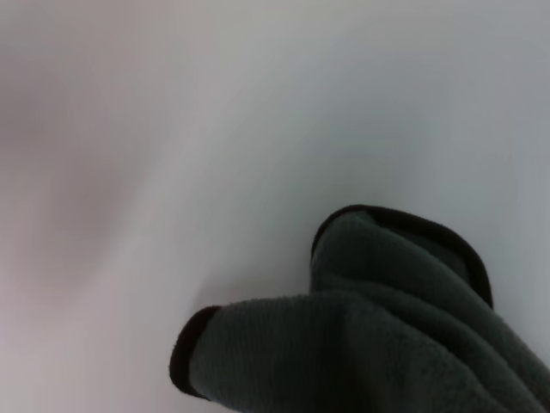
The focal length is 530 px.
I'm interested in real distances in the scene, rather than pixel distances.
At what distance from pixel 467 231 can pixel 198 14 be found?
0.565 ft

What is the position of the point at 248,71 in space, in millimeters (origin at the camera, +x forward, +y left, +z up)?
(272, 6, 66)

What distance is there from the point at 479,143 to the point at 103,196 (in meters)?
0.18

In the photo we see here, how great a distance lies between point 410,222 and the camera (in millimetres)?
238

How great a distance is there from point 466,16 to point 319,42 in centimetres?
7.5

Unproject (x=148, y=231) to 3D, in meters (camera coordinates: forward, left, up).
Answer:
(0.256, 0.054, -0.014)

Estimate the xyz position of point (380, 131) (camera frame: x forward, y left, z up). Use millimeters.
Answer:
(260, -58, 34)

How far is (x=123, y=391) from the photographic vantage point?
0.24m

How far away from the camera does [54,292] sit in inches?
9.96

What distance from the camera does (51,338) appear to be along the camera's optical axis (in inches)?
9.79

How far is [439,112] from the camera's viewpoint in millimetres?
261

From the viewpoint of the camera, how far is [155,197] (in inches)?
10.23

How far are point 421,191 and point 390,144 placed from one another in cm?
2.7

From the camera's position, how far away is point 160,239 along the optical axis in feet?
0.84

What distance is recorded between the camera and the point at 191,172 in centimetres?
26.2

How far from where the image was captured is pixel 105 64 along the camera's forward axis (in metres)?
0.28

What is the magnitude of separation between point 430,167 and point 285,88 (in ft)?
0.26

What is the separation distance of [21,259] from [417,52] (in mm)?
218
